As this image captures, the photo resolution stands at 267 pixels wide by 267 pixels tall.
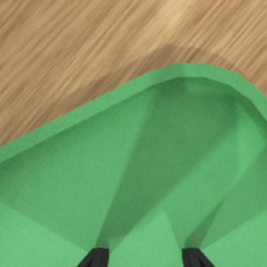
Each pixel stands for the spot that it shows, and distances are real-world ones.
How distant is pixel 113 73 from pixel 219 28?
0.048 m

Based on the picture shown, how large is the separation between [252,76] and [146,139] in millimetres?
52

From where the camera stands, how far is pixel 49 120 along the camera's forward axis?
0.117 metres

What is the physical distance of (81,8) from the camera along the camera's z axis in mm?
119

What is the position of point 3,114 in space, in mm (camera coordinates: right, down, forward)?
(-54, -8, 118)

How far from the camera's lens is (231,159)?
113mm

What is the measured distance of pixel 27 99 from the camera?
0.118 m

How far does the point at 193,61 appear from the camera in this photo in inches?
4.61

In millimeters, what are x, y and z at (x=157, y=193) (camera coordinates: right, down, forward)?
(10, 24, 113)

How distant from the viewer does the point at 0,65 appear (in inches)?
4.66

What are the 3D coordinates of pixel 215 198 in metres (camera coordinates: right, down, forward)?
(0.033, 0.026, 0.112)

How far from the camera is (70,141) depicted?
114mm

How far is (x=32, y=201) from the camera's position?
114 mm

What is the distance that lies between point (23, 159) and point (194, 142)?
69 mm

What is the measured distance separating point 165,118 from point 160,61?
24mm

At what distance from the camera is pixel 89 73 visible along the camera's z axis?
11.8 centimetres

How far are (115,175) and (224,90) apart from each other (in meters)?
0.055

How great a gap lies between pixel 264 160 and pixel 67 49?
0.093 m
